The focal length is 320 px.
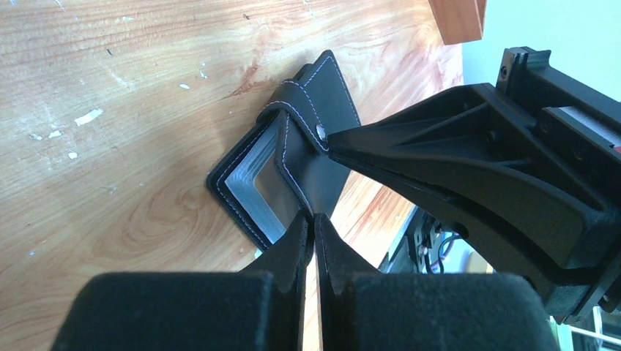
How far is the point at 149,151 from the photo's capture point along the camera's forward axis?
120mm

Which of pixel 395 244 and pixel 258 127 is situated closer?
pixel 258 127

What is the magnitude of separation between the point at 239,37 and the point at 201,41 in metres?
0.02

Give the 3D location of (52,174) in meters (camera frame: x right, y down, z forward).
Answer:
(-0.081, -0.001, 0.096)

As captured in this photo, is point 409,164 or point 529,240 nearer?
point 529,240

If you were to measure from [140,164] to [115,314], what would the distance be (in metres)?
0.10

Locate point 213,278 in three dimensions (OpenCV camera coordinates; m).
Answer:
(-0.011, 0.011, 0.034)

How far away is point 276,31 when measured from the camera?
0.17 metres

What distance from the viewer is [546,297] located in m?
0.11

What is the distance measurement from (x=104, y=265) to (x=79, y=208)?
2.2cm

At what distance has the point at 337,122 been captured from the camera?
0.620 feet

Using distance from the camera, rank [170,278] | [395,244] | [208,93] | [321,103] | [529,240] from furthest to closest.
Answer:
[395,244], [321,103], [208,93], [529,240], [170,278]

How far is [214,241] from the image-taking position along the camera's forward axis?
0.15 meters

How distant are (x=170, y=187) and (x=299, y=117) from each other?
0.06 m

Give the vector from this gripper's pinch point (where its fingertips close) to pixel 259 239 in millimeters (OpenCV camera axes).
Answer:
(-27, 11, 6)

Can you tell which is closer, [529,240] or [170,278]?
[170,278]

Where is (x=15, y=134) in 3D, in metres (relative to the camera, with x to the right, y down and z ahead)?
(-0.085, -0.012, 0.088)

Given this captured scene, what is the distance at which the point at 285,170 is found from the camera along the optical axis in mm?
123

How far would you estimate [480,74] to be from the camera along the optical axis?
2.020 ft

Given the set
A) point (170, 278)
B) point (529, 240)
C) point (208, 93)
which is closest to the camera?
point (170, 278)

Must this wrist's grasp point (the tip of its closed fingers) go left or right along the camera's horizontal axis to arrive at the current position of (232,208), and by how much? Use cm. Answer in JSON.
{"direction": "left", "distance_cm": 3.7}

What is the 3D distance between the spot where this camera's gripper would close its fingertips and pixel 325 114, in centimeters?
6.0

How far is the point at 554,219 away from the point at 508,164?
2.6 centimetres

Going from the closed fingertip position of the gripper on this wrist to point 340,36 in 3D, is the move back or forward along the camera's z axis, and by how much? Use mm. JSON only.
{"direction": "forward", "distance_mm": 75}

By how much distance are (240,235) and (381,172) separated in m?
0.08

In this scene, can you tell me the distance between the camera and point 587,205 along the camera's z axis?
0.304 ft

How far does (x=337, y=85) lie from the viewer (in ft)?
0.62
